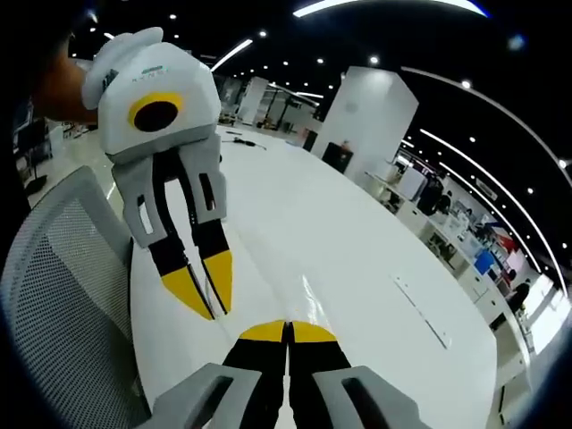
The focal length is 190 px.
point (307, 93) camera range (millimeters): 4631
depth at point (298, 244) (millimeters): 433
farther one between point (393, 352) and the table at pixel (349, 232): table at pixel (349, 232)
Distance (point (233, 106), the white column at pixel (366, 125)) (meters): 4.60
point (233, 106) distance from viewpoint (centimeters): 496
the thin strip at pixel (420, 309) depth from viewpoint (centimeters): 39
